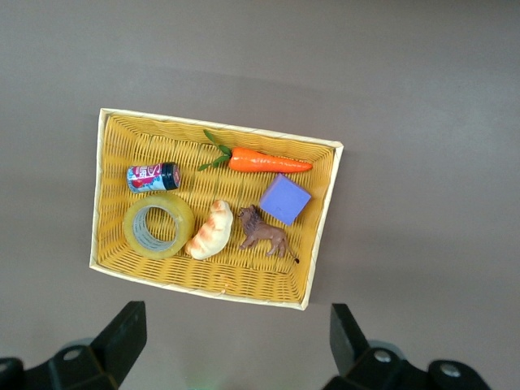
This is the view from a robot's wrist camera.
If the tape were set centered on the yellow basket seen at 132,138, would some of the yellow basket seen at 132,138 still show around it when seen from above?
yes

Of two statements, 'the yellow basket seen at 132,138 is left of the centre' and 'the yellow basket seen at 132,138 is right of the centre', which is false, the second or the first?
the second

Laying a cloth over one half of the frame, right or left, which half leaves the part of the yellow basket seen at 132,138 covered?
left

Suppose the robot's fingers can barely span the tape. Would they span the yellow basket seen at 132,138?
no

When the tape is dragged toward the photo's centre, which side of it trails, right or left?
left

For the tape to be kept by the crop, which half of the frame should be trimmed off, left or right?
right

